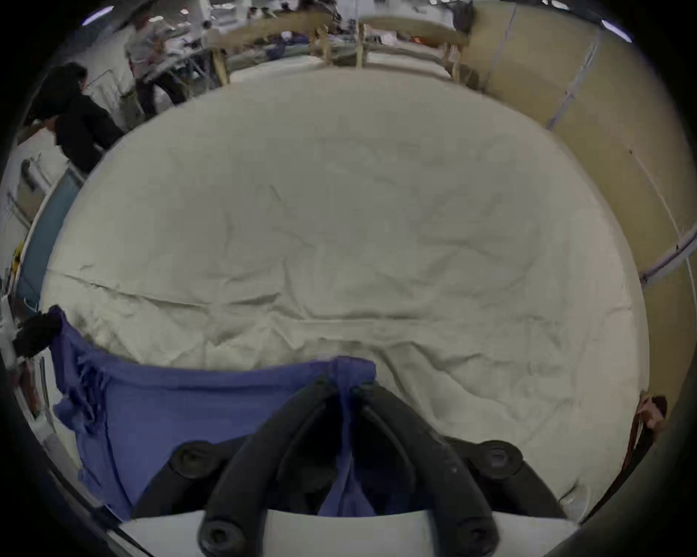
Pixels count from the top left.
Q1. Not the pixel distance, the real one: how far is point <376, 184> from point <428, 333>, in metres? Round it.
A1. 0.16 meters

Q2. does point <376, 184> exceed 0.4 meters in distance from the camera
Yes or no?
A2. No

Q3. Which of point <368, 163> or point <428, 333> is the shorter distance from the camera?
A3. Point <428, 333>

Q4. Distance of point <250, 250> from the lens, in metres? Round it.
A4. 0.18 meters

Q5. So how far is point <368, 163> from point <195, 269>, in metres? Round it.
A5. 0.22 meters

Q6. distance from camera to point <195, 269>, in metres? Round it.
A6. 0.17 meters

